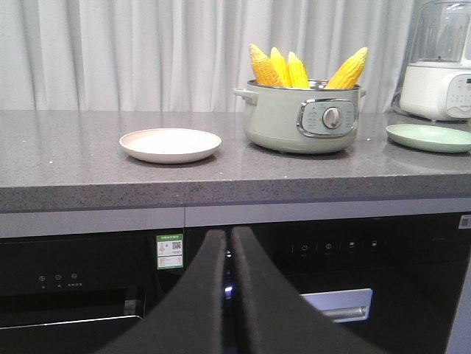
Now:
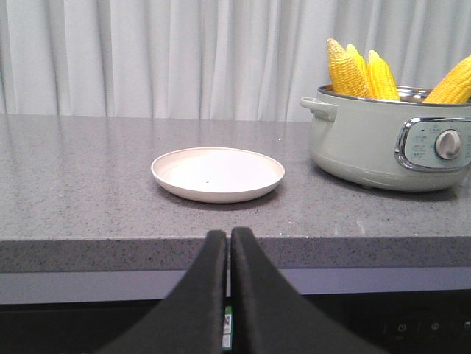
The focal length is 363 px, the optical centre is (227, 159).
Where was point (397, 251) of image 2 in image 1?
[293, 189]
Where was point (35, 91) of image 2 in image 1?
[14, 90]
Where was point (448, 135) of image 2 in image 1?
[330, 111]
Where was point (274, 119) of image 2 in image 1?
[224, 111]
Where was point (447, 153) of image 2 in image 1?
[331, 124]
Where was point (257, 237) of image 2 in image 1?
[196, 181]
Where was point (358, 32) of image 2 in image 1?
[290, 37]
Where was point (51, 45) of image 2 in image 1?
[28, 49]
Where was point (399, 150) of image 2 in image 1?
[299, 123]
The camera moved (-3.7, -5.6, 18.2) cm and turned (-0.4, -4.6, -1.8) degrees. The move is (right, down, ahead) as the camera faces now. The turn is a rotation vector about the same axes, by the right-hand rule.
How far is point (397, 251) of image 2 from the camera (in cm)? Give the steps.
Match in image 1: (293, 189)
Lens distortion: small
Corrected for the turn = (293, 189) rotated by (0.4, 4.6, 1.8) degrees = (323, 190)
Shift in x = 323 - 397 = -74 px
Pixels from centre = 323 - 227 = 96 px
Depth = (focal length × move right - pixels from centre × move ahead) / shift = (363 × (-3.7) - 96 × 18.2) / (-74) = (-1343.1 - 1747.2) / (-74) = -3090.3 / (-74) = 41.8 cm
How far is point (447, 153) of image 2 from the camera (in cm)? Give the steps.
Match in image 1: (331, 124)
Lens distortion: small
Corrected for the turn = (331, 124) rotated by (0.4, 4.6, 1.8) degrees = (365, 124)
Shift in x = 365 - 447 = -82 px
Pixels from centre = 365 - 227 = 138 px
Depth = (focal length × move right - pixels from centre × move ahead) / shift = (363 × (-3.7) - 138 × 18.2) / (-82) = (-1343.1 - 2511.6) / (-82) = -3854.7 / (-82) = 47.0 cm
